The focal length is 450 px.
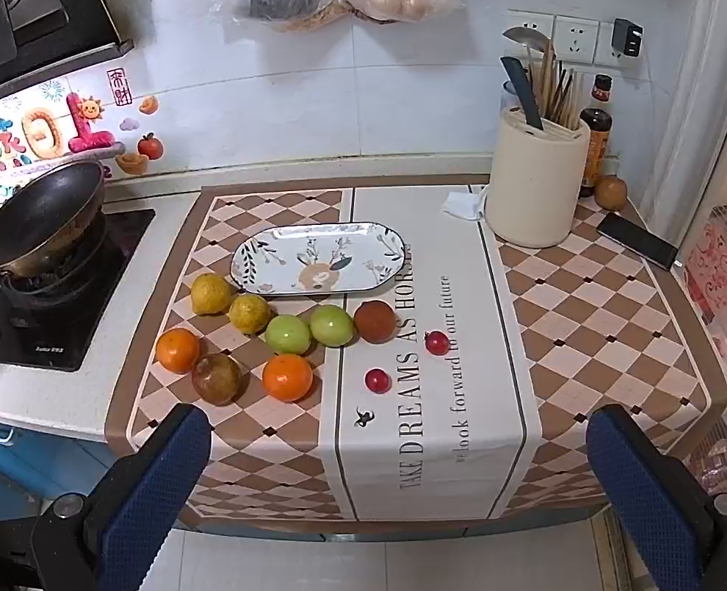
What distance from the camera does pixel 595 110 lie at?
0.71 metres

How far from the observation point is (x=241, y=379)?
59.5cm

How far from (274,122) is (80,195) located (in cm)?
42.5

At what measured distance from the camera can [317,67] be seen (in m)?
0.74

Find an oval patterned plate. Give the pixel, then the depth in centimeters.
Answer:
(319,257), 74.0 centimeters

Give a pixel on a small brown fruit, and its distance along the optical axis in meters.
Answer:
(610, 192), 0.764 meters

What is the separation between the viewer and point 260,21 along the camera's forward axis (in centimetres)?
57.6

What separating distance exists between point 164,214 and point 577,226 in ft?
2.70

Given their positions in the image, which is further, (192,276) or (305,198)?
(305,198)

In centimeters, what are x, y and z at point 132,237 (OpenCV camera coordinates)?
(-47.0, -11.3, 83.0)

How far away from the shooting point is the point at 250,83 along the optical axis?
0.76 metres

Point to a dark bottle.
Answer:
(593, 136)

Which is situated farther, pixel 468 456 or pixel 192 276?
pixel 192 276

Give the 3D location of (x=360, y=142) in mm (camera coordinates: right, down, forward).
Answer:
(-9, -300, 861)

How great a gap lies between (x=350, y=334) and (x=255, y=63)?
521 millimetres

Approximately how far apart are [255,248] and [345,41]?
394 millimetres

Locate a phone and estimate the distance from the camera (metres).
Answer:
(636, 239), 0.716 metres

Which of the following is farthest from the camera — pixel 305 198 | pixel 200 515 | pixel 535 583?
pixel 535 583

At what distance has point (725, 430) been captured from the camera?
0.88m

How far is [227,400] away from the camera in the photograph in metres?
0.56

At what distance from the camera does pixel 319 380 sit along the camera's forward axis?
58.9cm
